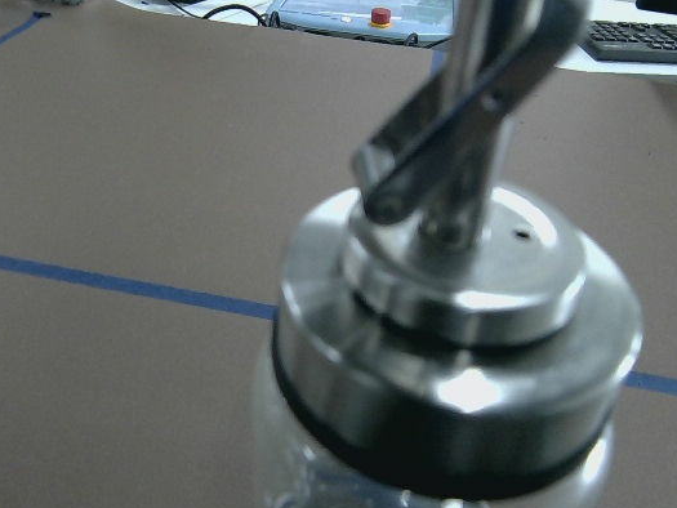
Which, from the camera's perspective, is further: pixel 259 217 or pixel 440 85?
pixel 259 217

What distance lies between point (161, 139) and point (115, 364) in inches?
8.20

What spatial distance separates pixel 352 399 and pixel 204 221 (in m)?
0.234

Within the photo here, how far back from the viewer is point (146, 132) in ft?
1.431

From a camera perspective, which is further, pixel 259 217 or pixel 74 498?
pixel 259 217

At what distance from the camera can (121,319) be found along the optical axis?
0.294 m

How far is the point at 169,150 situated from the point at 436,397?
13.01 inches

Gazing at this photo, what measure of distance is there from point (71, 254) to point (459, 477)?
0.844 feet

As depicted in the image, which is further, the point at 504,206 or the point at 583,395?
the point at 504,206

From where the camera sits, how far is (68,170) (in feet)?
1.276

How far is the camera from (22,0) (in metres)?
0.612

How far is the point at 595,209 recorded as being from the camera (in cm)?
40.9

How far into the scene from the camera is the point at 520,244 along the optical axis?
15.9 cm

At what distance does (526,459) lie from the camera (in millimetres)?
150

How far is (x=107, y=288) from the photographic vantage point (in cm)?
31.0

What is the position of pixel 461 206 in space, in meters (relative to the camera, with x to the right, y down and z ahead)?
(0.030, -0.011, 0.145)

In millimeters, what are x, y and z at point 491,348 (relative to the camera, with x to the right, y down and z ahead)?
(38, 23, 148)

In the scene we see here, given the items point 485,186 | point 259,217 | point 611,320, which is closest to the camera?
point 485,186

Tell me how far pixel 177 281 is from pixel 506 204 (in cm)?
20.1

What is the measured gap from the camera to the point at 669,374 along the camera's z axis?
0.300 m

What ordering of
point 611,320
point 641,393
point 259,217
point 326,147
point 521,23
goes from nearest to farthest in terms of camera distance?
point 521,23 → point 611,320 → point 641,393 → point 259,217 → point 326,147

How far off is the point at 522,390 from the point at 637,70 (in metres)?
0.900

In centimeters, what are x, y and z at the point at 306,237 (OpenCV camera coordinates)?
(-1.0, -0.5, 17.6)
